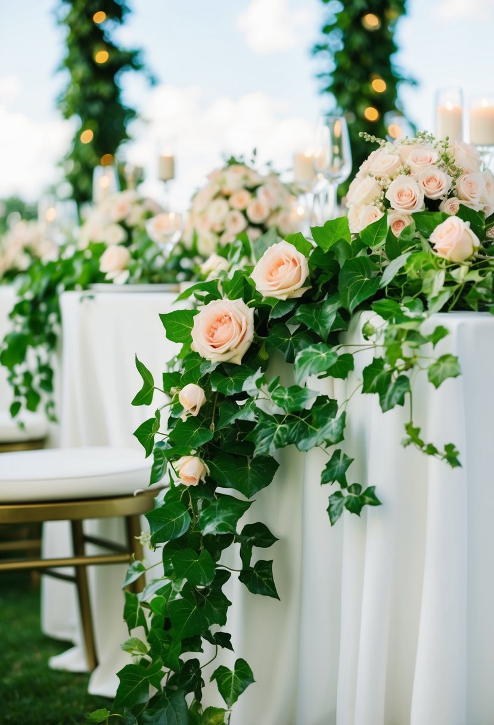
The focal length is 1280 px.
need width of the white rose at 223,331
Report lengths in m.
0.08

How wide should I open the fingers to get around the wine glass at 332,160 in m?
0.07

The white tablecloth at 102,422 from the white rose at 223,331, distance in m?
0.78

